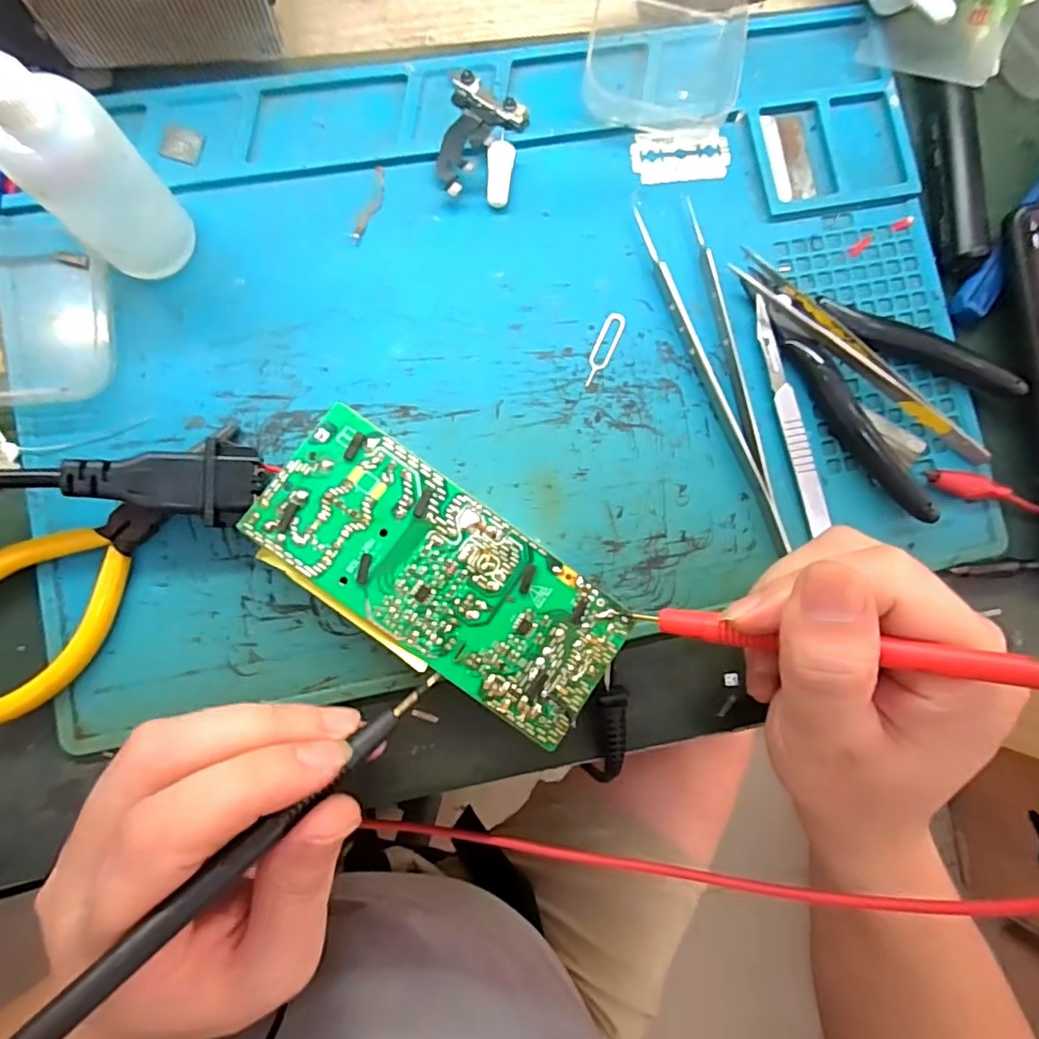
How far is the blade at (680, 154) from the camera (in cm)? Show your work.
Opposite edges: (630, 160), (731, 152)
Actual size ≈ 4.3 cm
Size in pixels = sqrt((731 - 630)^2 + (160 - 152)^2) = 101 px
Focal length ≈ 590 px
Distance = focal length * actual size / size in pixels = 590 * 4.3 / 101 = 25.1 cm
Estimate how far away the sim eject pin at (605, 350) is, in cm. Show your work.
Opposite edges: (619, 313), (586, 388)
Actual size ≈ 3.4 cm
Size in pixels = sqrt((619 - 586)^2 + (388 - 313)^2) = 82 px
Distance = focal length * actual size / size in pixels = 590 * 3.4 / 82 = 24.5 cm
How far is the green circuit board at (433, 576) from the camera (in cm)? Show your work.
Opposite edges: (283, 466), (593, 691)
Actual size ≈ 14.1 cm
Size in pixels = sqrt((593 - 283)^2 + (691 - 466)^2) = 383 px
Distance = focal length * actual size / size in pixels = 590 * 14.1 / 383 = 21.7 cm
